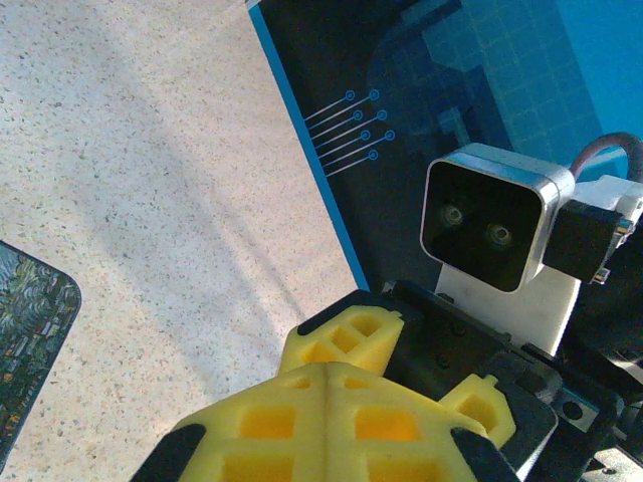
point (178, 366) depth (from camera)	321 millimeters
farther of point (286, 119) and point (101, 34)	Point (286, 119)
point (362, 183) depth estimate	698 millimeters
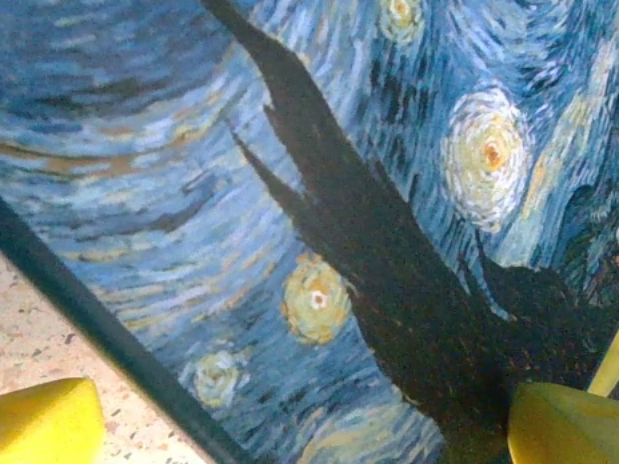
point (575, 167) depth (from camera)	102 millimeters
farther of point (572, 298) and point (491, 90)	Point (572, 298)
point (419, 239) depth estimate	78 millimeters
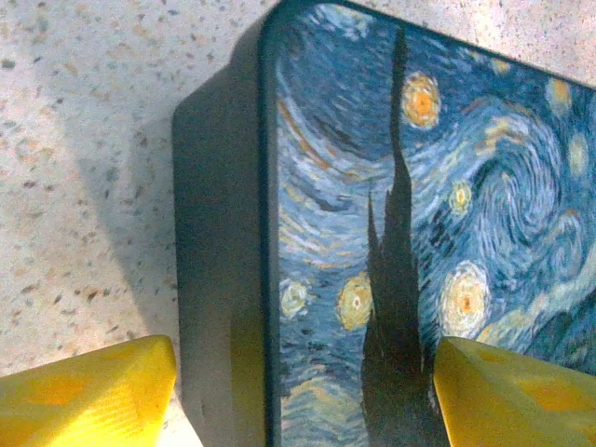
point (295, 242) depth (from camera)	67 millimeters
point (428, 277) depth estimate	87 millimeters
